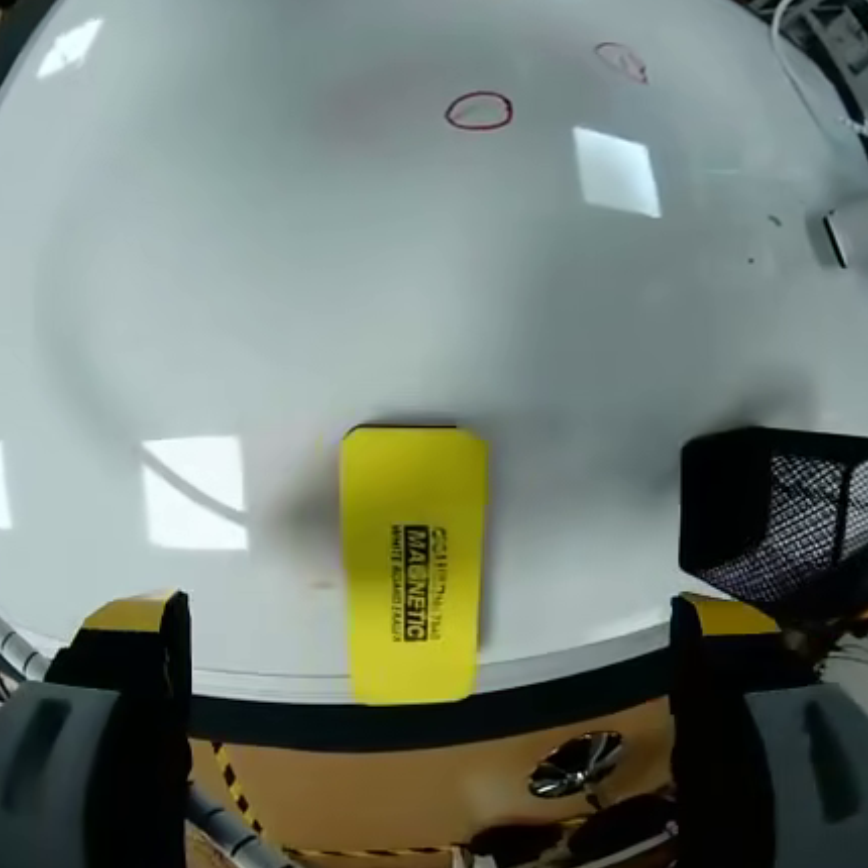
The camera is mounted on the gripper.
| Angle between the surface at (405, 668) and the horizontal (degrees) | 3 |
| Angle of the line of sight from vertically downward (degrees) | 10 |
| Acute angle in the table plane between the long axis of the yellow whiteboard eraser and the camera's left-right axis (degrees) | 89 |
